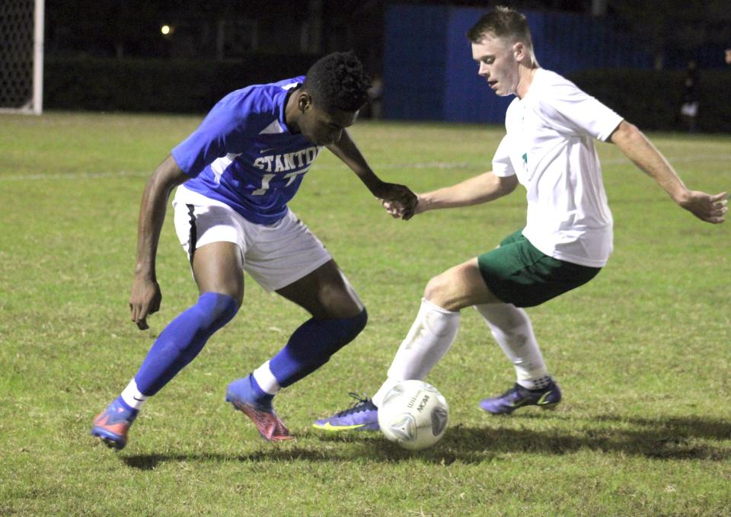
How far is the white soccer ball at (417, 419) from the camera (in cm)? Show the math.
Edge pixels: (377, 415), (449, 415)
Actual span ≈ 29.0 cm
Apparent span = 449 − 377 = 72 px
Focal length ≈ 2000 px
Distance = focal length × actual span ÷ apparent span = 2000 × 29.0 ÷ 72 = 805.6 cm
